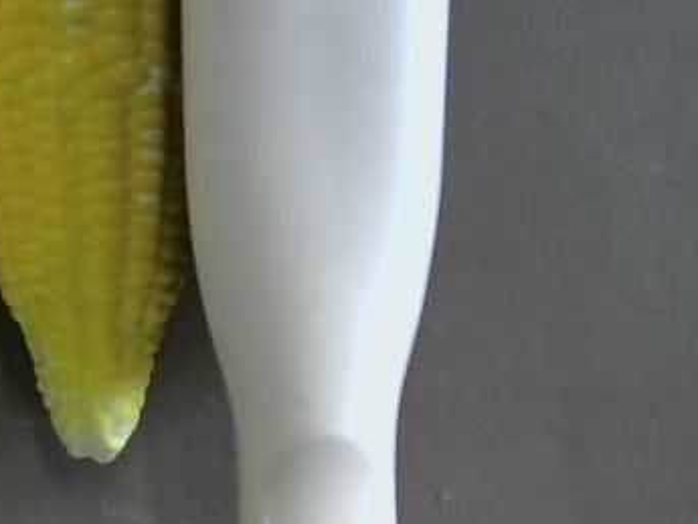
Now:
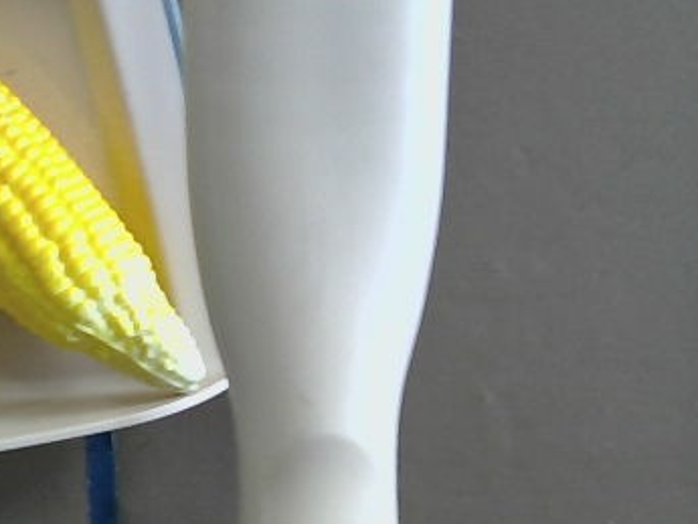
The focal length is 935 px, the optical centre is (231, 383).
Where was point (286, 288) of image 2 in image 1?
moved
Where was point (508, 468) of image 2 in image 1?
hidden
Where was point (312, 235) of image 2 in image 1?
moved
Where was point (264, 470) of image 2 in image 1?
moved
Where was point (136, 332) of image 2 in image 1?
moved
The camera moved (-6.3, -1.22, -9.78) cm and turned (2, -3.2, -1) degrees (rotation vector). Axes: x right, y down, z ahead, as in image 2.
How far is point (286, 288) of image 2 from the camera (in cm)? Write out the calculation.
Same point in image 1: it moved, so can't triangulate
Depth ≈ 12.0 cm
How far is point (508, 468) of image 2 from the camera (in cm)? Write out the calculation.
Same point in image 1: hidden, so can't triangulate
Depth ≈ 30.5 cm
